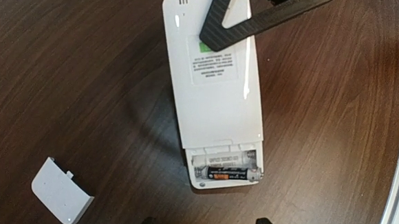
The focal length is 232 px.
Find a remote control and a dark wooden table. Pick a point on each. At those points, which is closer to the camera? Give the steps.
Remote control: pixel (216, 85), depth ~ 14.0 cm
Dark wooden table: pixel (81, 40), depth ~ 22.7 cm
Comparison: 14.0 < 22.7
Closer: remote control
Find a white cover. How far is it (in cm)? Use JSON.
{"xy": [62, 190], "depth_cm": 16.0}
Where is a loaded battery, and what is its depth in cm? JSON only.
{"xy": [229, 174], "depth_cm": 15.4}
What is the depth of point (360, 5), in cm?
29.1
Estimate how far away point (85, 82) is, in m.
0.208
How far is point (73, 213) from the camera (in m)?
0.154
